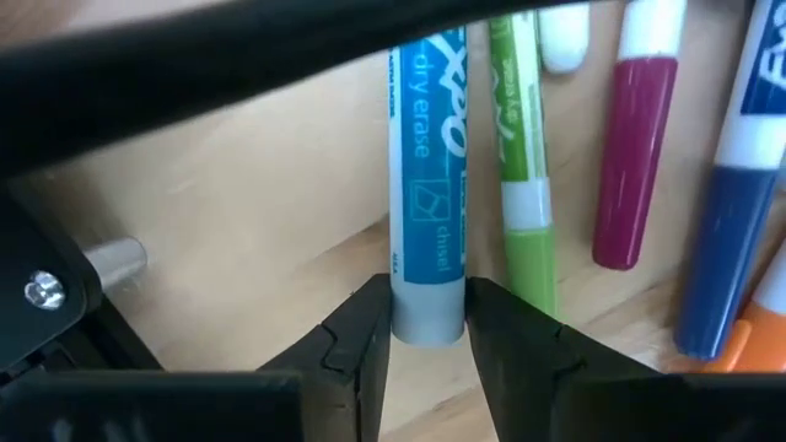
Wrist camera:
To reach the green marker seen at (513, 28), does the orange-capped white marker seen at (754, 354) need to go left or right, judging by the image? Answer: Left
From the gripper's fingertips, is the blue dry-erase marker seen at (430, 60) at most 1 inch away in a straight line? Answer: Nope
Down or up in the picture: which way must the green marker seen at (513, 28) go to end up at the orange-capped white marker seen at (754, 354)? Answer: Down
